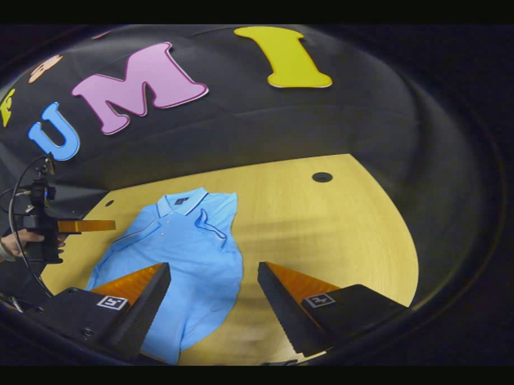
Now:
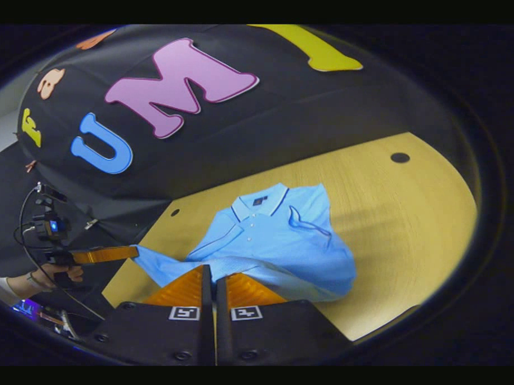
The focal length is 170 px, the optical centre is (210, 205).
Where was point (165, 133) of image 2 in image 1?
[110, 130]
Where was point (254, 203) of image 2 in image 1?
[176, 202]
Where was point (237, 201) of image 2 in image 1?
[162, 198]
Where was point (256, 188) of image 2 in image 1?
[181, 189]
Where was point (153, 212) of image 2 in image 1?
[90, 200]
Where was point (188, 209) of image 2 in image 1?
[121, 201]
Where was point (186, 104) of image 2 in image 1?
[136, 106]
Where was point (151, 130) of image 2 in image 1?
[99, 126]
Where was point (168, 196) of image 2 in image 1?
[106, 187]
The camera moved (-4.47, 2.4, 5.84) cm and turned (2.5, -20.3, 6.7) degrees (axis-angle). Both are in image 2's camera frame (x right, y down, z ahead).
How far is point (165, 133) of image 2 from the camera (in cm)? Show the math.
In image 1: (110, 130)
Lens distortion: too large to triangulate
Depth ≈ 45.8 cm
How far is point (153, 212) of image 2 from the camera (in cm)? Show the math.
In image 1: (90, 200)
Lens distortion: too large to triangulate
Depth ≈ 77.7 cm
